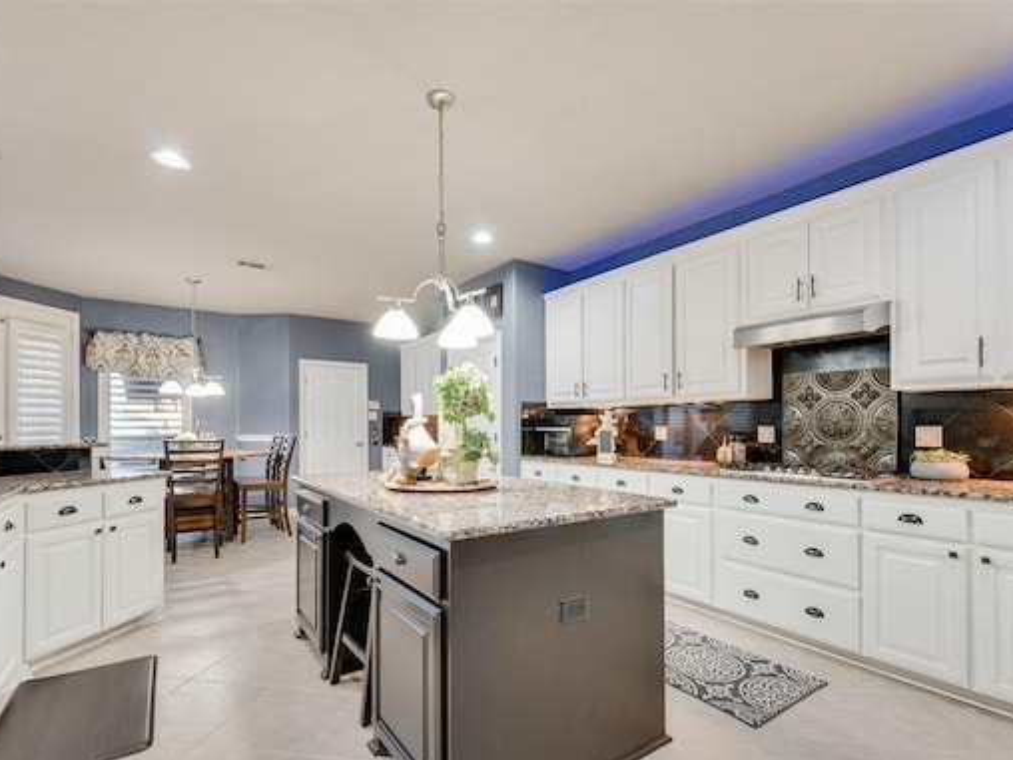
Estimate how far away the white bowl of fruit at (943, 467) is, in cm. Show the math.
Edges: (909, 463), (969, 466)
Actual size: about 29.4 cm
Apparent size = sqrt((969 - 909)^2 + (466 - 463)^2) = 60 px
Focal length: about 530 px
Depth = focal length * actual size / apparent size = 530 * 29.4 / 60 = 259.7 cm
